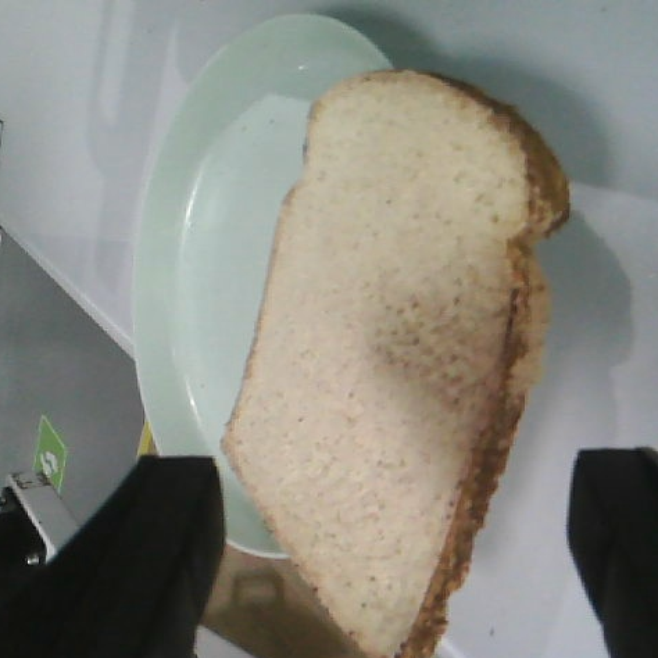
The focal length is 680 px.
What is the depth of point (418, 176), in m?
0.17
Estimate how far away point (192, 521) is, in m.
0.10
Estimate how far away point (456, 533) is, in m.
0.16
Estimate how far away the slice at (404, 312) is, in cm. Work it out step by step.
Physical span ≈ 13.8 cm
Edge pixels: (329, 612), (462, 84)
Span in the image = √((462 − 329)² + (612 − 84)²) = 544 px
Depth = focal length × physical span ÷ span in the image = 680 × 13.8 ÷ 544 = 17.2 cm
